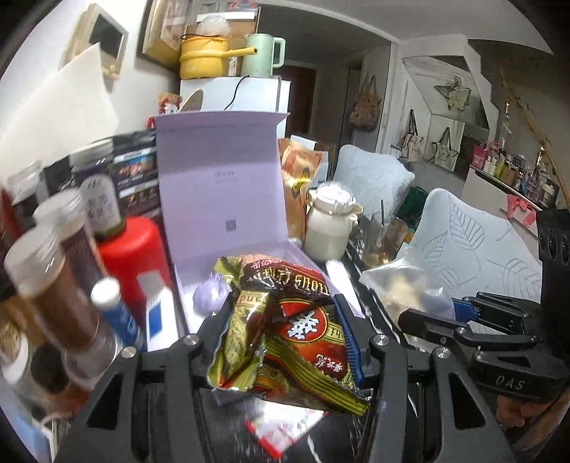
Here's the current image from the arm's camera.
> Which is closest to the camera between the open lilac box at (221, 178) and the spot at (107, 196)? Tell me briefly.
I'd say the spot at (107, 196).
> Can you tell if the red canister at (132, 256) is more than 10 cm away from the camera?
yes
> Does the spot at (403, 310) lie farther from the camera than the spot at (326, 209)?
no
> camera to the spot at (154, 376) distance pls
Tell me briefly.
That's 6 cm.
